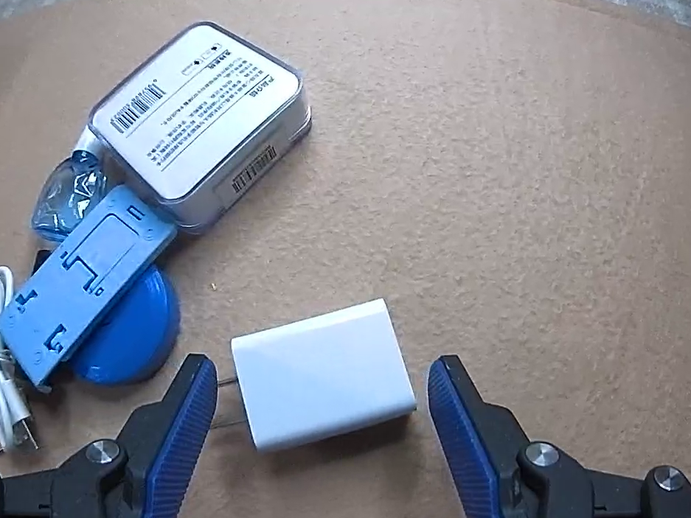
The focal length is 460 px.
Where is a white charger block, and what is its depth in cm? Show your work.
Location: (322, 384)
Endpoints: (242, 398), (402, 355)
Apparent size = sqrt((402 - 242)^2 + (398 - 355)^2) = 166 px
Physical size: about 4.6 cm
Distance from the camera = focal length * physical size / apparent size = 460 * 4.6 / 166 = 12.7 cm
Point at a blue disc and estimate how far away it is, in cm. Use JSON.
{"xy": [145, 335], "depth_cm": 14.2}
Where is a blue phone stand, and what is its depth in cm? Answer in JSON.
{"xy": [83, 281], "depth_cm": 14.3}
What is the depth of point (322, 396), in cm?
12.0
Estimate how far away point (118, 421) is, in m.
0.145
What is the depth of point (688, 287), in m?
0.138
